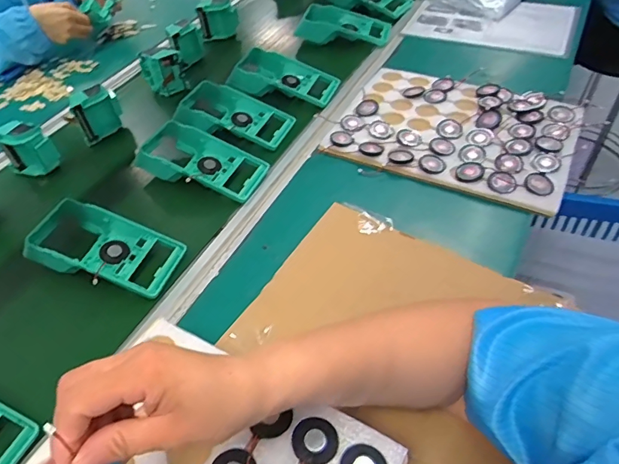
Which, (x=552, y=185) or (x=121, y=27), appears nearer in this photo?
(x=552, y=185)

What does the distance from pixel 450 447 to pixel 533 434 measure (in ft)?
0.32

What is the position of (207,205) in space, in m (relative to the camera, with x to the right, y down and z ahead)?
(-0.147, -0.038, 0.639)

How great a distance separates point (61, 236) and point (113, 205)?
0.23 meters

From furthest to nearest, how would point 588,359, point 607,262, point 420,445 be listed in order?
point 607,262
point 420,445
point 588,359

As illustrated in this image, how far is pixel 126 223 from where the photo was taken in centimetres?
56.6

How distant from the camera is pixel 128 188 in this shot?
2.609 feet

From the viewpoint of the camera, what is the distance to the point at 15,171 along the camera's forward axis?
2.312 feet

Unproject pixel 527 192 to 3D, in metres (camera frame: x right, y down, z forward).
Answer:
(0.280, -0.051, 0.586)

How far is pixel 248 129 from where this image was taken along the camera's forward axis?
719 millimetres

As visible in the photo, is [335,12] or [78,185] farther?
[335,12]

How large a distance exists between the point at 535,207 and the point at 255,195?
368 mm

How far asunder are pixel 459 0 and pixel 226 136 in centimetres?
66.6

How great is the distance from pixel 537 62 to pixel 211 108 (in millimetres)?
643

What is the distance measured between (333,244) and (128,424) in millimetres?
324

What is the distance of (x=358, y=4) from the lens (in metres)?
1.03

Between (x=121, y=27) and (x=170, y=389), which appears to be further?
(x=121, y=27)

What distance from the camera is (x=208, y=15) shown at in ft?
3.20

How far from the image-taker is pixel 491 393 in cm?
32.1

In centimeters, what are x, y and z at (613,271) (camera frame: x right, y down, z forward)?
(63.1, 8.2, 95.1)

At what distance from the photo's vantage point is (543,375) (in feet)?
0.99

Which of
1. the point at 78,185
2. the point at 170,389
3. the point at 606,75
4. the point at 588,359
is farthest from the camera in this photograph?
the point at 606,75

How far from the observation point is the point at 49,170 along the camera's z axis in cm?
70.0
